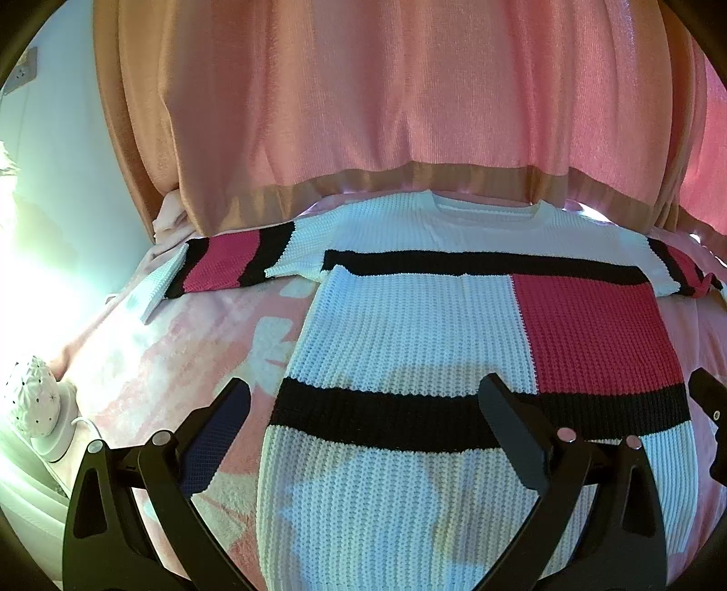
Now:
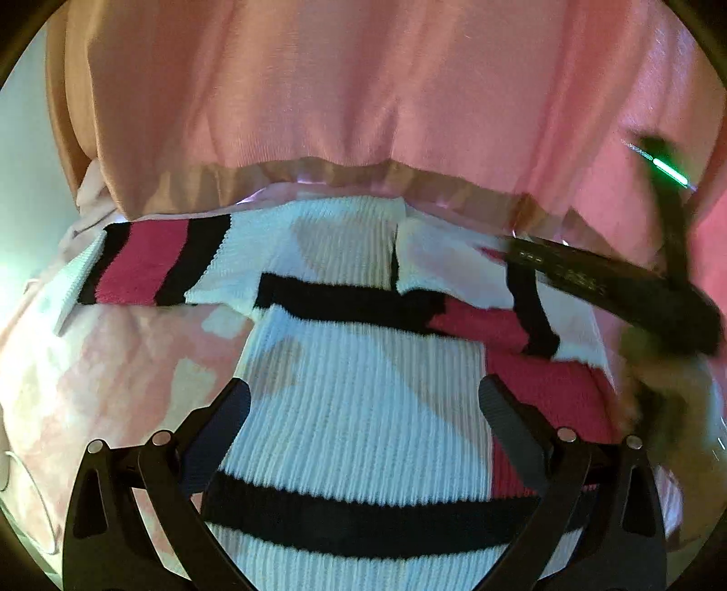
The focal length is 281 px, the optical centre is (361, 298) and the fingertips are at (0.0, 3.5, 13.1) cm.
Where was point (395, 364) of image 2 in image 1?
[436, 297]
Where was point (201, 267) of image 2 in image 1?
[275, 256]
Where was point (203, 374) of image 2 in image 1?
[280, 325]
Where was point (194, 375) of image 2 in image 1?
[273, 327]
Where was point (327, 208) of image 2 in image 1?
[370, 206]
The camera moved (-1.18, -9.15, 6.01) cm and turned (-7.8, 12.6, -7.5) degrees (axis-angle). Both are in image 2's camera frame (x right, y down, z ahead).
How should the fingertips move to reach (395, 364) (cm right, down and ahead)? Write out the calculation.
In image 1: (436, 297)
Lens distortion: small
Corrected for the turn = (436, 297) rotated by (7.8, -12.6, 7.5) degrees = (375, 265)
Disparity in y = 265 - 364 = -99 px
Pixels from centre = 265 - 298 = -33 px
Depth = (focal length * move down - pixels from centre * move ahead) / disparity = (281 * (-9.15) - (-33) * 6.01) / (-99) = (-2571.15 - (-198.33)) / (-99) = -2372.82 / (-99) = 24.0 cm
Right of the camera ≈ 2.9 cm
Down from the camera ≈ 5.8 cm
From the fingertips = (right, down, depth) - fingertips = (2.9, 5.8, 24.0) - (0.0, 3.5, 13.1) = (2.9, 2.3, 10.9) cm
Between the fingers? no
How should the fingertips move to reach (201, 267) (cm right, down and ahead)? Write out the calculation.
In image 1: (275, 256)
Lens distortion: noticeable, but triangulation still works here
Corrected for the turn = (275, 256) rotated by (7.8, -12.6, 7.5) degrees = (207, 193)
Disparity in y = 193 - 267 = -74 px
Pixels from centre = 193 - 298 = -105 px
Depth = (focal length * move down - pixels from centre * move ahead) / disparity = (281 * (-9.15) - (-105) * 6.01) / (-74) = (-2571.15 - (-631.05)) / (-74) = -1940.1 / (-74) = 26.2 cm
Right of the camera ≈ -17.1 cm
Down from the camera ≈ -3.3 cm
From the fingertips = (right, down, depth) - fingertips = (-17.1, -3.3, 26.2) - (0.0, 3.5, 13.1) = (-17.1, -6.8, 13.1) cm
Between the fingers? no
